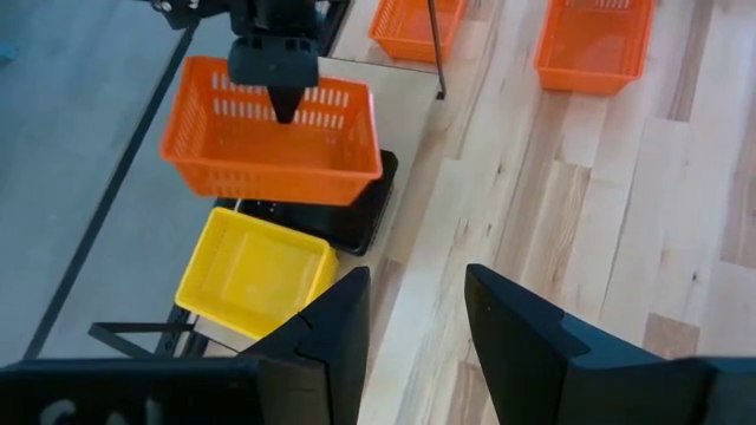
(1) The yellow basket near (255,270): left or right of the hand?
Solution: Confirmed: left.
(2) Fingertips to the held basket near (274,135), what's the distance? In centimeters, please.
Solution: Distance is 29.2 cm.
(3) Is the gripper going to be short of the yellow basket near (255,270) even after moving 72 cm in the direction it points?
Solution: no
